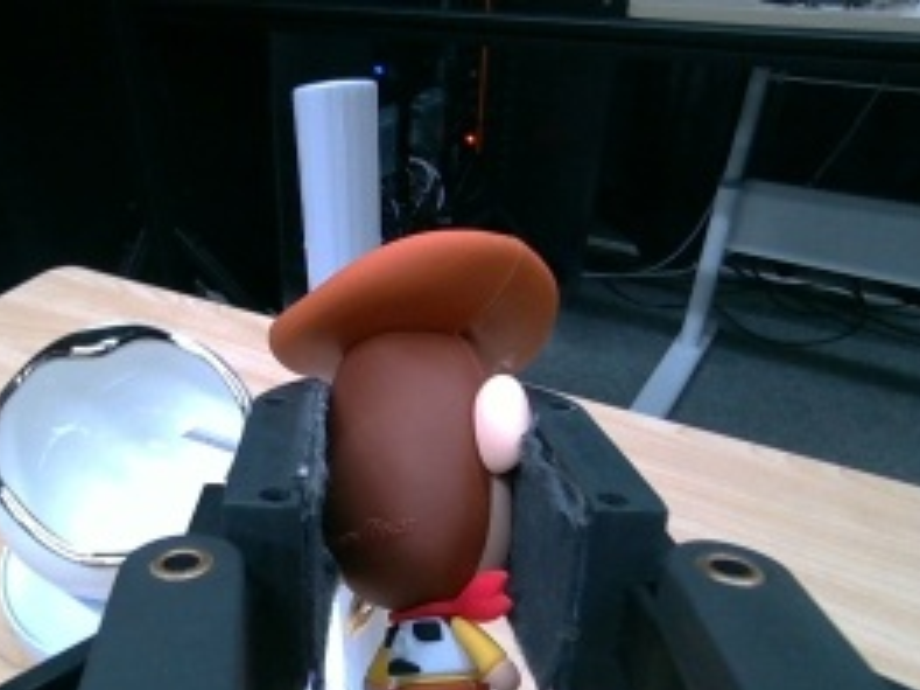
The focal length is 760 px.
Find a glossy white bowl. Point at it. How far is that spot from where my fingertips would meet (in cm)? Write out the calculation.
Where the fingertips would meet: pixel (408, 464), depth ~ 11.2 cm
Glossy white bowl: pixel (117, 422), depth ~ 40.6 cm
Forward = object depth - fingertip depth = 40.6 - 11.2 = 29.4 cm
Right of the fingertips ~ -13.2 cm
Down from the fingertips ~ -0.5 cm
Total distance = sqrt(forward**2 + right**2 + down**2) = sqrt(29.4**2 + (-13.2)**2 + (-0.5)**2) = 32.2 cm
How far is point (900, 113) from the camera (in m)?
1.474
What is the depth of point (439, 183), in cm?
185.3
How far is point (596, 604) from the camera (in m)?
0.076
